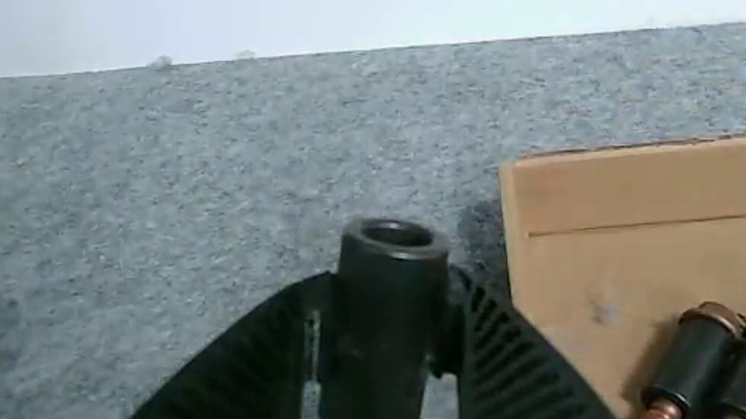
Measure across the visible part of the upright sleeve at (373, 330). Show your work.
Physical span ~ 2.2 cm
Endpoints: (319, 322), (442, 341)
Apparent span = sqrt((442 - 319)**2 + (341 - 322)**2) = 124 px
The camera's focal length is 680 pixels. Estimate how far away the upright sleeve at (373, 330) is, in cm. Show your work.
Distance from the camera = focal length * physical span / apparent span = 680 * 2.2 / 124 = 12.1 cm
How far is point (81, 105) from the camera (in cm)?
45.0
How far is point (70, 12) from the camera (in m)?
0.471
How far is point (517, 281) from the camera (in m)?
0.224
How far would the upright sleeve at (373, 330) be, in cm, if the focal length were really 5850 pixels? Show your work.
Distance from the camera = focal length * physical span / apparent span = 5850 * 2.2 / 124 = 103.8 cm
